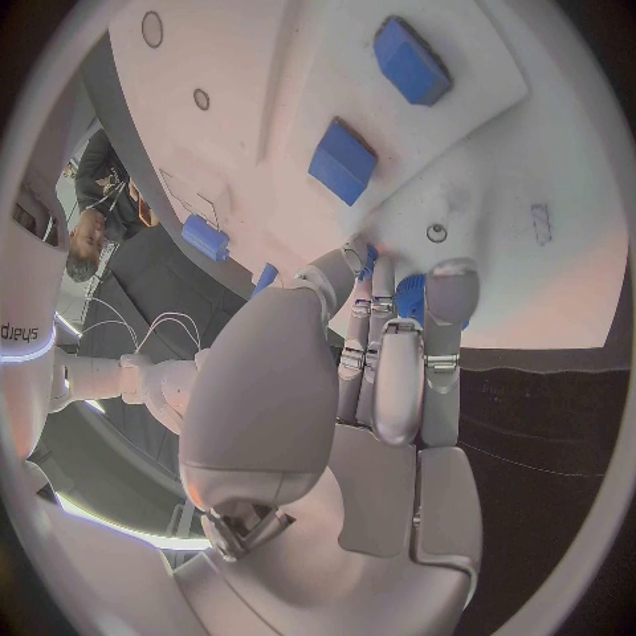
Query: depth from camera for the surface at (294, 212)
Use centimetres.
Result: 11.8 centimetres
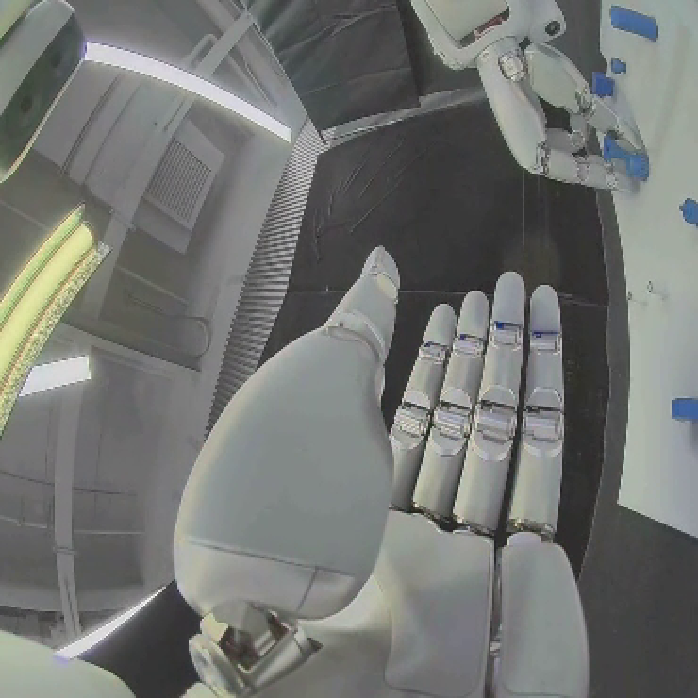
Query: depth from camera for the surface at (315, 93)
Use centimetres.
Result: 112.8 centimetres
